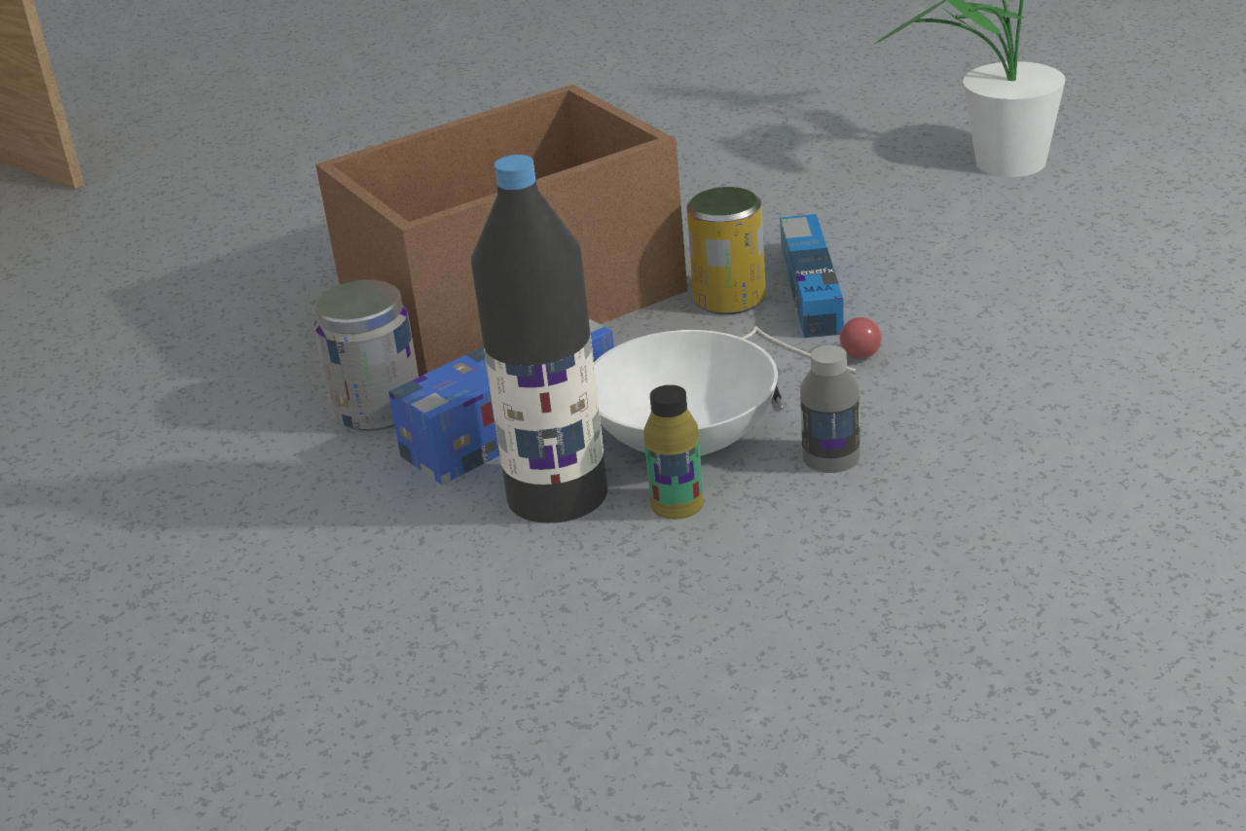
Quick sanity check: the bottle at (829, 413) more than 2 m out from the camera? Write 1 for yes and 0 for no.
0
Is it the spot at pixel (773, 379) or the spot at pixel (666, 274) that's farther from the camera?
the spot at pixel (666, 274)
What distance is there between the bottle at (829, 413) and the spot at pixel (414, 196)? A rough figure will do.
0.6 m
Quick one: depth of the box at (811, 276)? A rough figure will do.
1.7 m
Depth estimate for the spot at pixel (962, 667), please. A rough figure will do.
1.3 m
